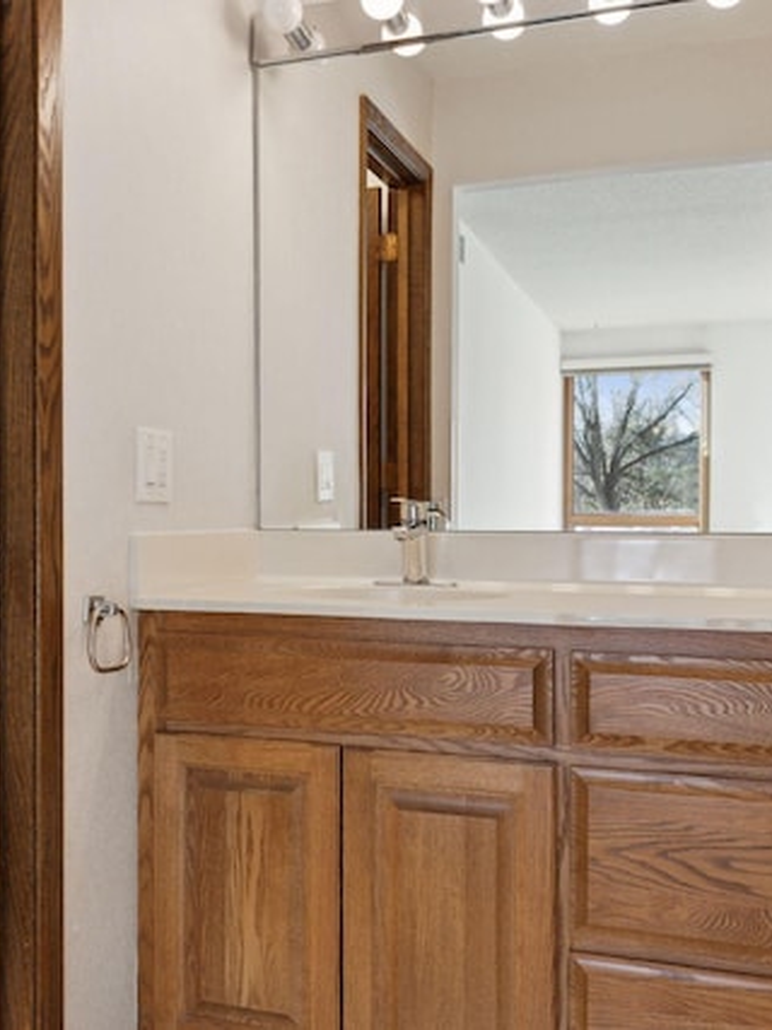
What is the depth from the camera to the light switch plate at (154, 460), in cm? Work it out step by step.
Edges: (154, 427), (154, 504)
Real size parallel to the image plane ≈ 13.0 cm
Apparent size = 504 - 427 = 77 px
Focal length ≈ 1100 px
Depth = focal length * real size / apparent size = 1100 * 13.0 / 77 = 185.7 cm
